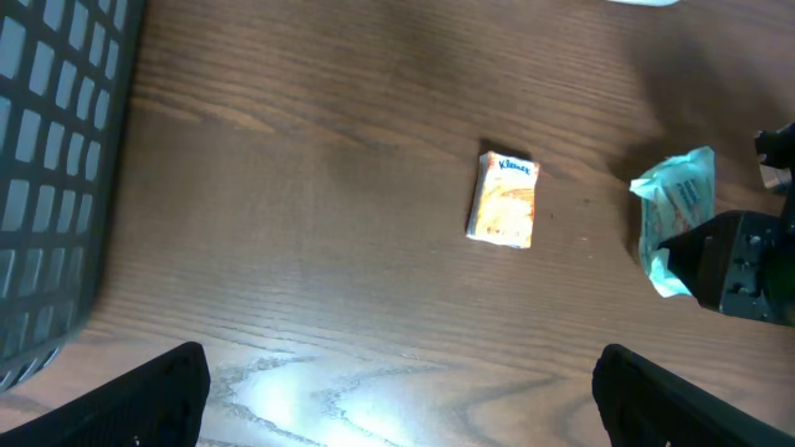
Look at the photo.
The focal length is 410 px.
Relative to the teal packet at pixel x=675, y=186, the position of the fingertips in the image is lower.
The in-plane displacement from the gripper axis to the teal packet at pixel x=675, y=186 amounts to 24.0 centimeters to the right and 5.2 centimeters down.
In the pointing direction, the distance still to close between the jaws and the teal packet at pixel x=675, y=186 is 25.8 centimeters.
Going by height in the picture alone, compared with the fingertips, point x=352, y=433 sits lower.
